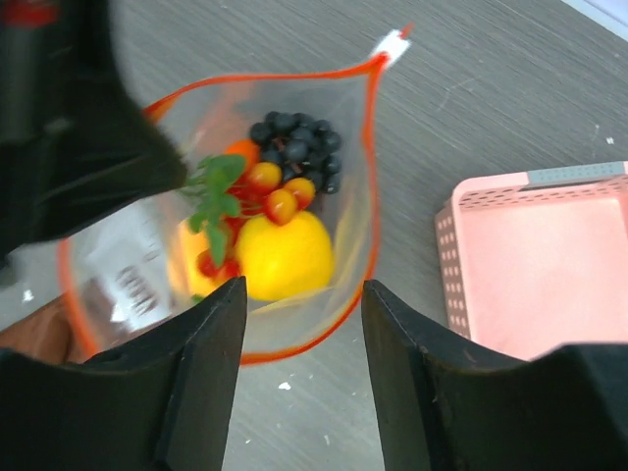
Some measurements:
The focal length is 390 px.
**How far is the point at 21,120 from where the picture was taken? Report lengths in centimetres. No need to be exact. Number only.**
9

**How far away from the viewer does the point at 195,350 sit? Report lengths in centimetres. No need to be exact. Number only.**
8

**Is the point at 330,449 more distant from the camera than 20 cm?**
yes

**How far from the camera would you say the point at 314,422 is? Report lengths in centimetres. No need to be exact. Number only.**
37

**Less than 5.1 cm from the camera: is that where the point at 393,306 is?**
no

**At what distance from the camera does the point at 253,454 appear? Report lengths in centimetres. No need to be exact. Number only.**
37

**how far the point at 314,422 from the point at 610,195
Report lengths in centimetres. No need to be exact. Number only.**
37

